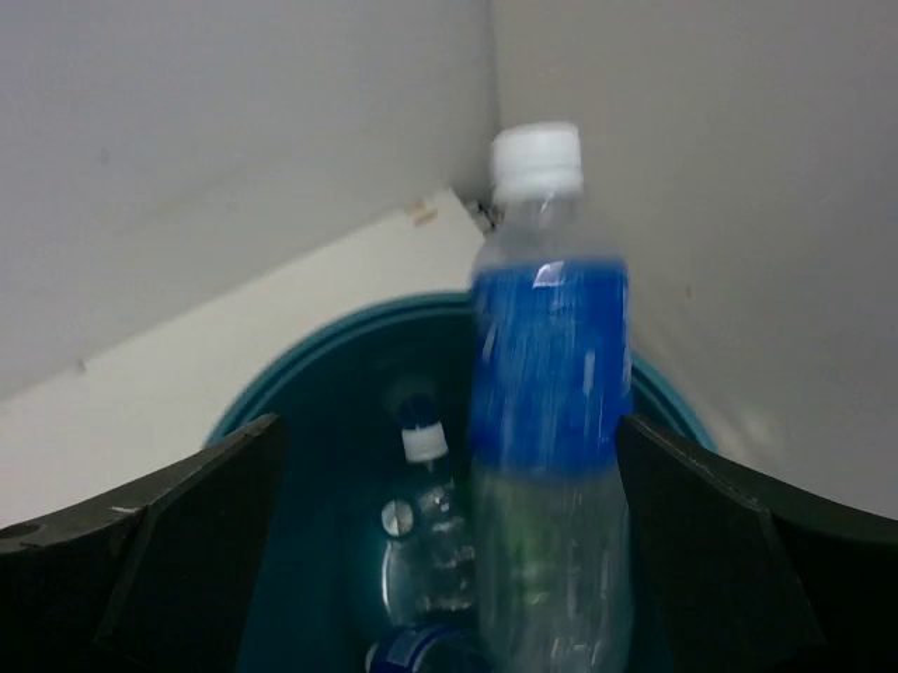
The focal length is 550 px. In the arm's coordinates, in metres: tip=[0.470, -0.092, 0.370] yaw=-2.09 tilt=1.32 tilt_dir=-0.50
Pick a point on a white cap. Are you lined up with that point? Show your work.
White cap: at (425, 445)
Where the gripper would land if lowered straight down: (487, 562)
Offset right in the picture ~ -0.038 m
Offset up in the picture ~ 0.069 m
Picture right, in the arm's axes = (cos(yaw), sin(yaw)) = (cos(-2.09), sin(-2.09)) = (-0.496, -0.868)
Picture up, in the arm's axes = (-sin(yaw), cos(yaw)) = (0.868, -0.496)
Move = offset right * picture right + offset up * picture up = -0.038 * (-0.496, -0.868) + 0.069 * (0.868, -0.496) = (0.079, -0.001) m
New position = tip + move = (0.470, -0.092) + (0.079, -0.001) = (0.549, -0.093) m
Length of the move = sqrt(0.079**2 + (-0.001)**2) = 0.079 m
Lined up (within 0.02 m)? 0.079 >= 0.02, so no
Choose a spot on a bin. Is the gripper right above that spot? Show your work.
Bin: at (316, 613)
Where the gripper would land if lowered straight down: (487, 562)
Offset right in the picture ~ -0.109 m
Offset up in the picture ~ -0.041 m
Picture right, in the arm's axes = (cos(yaw), sin(yaw)) = (cos(-2.09), sin(-2.09)) = (-0.496, -0.868)
Picture up, in the arm's axes = (-sin(yaw), cos(yaw)) = (0.868, -0.496)
Move = offset right * picture right + offset up * picture up = -0.109 * (-0.496, -0.868) + (-0.041) * (0.868, -0.496) = (0.018, 0.115) m
New position = tip + move = (0.470, -0.092) + (0.018, 0.115) = (0.488, 0.023) m
Length of the move = sqrt(0.018**2 + 0.115**2) = 0.116 m
Lined up (within 0.02 m)? 0.116 >= 0.02, so no
